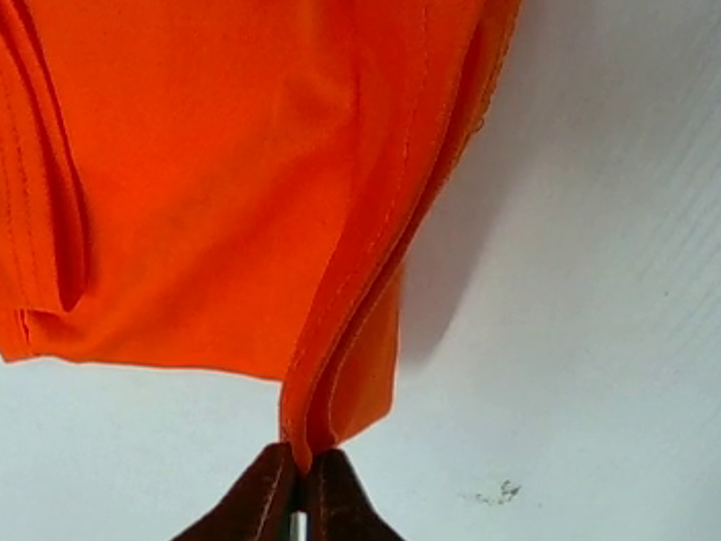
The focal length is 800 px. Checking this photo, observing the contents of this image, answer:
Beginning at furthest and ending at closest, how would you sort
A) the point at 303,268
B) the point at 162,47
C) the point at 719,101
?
1. the point at 303,268
2. the point at 162,47
3. the point at 719,101

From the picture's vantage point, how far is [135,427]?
32.0 cm

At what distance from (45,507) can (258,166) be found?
237 mm

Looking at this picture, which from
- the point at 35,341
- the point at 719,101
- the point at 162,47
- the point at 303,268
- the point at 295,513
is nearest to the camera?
the point at 295,513

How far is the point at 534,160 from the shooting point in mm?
214

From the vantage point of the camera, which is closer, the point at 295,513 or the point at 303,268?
the point at 295,513

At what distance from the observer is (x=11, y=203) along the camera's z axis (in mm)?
258

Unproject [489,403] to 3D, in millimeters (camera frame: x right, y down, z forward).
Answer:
(41, 43, 256)

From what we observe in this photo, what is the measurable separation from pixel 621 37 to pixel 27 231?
185 millimetres

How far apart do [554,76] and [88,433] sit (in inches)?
9.40

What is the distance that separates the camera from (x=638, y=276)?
220mm

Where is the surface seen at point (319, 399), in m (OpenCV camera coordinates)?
(-0.007, 0.023, 0.140)

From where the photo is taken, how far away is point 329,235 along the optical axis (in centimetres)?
23.8

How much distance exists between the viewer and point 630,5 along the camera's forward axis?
0.190 metres

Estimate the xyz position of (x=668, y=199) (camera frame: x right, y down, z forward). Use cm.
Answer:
(7.8, -1.8, 20.7)

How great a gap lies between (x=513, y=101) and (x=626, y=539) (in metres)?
0.154

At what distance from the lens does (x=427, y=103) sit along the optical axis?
0.151 m

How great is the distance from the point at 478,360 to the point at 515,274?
33 mm

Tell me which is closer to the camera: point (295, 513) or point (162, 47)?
point (295, 513)

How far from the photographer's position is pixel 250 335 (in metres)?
0.263

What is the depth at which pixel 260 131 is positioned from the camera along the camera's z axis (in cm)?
22.8

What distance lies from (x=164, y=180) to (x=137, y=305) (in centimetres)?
4.6

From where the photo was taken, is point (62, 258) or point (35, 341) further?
point (35, 341)
